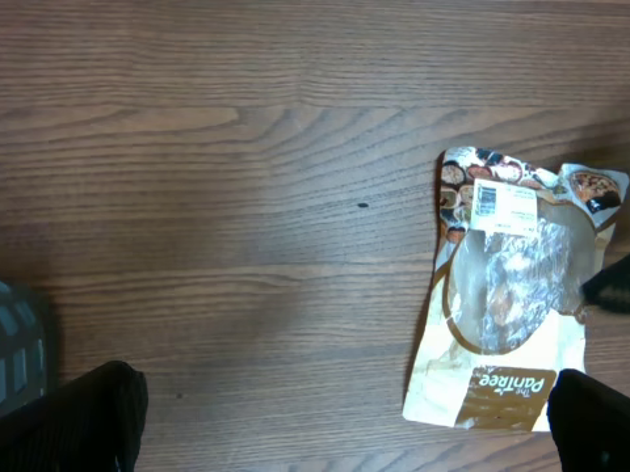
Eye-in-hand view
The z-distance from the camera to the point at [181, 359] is 0.33m.
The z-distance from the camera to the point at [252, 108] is 0.33m.
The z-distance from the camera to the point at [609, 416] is 0.07m.
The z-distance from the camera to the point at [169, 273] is 0.33m.
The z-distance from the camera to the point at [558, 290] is 0.36m.
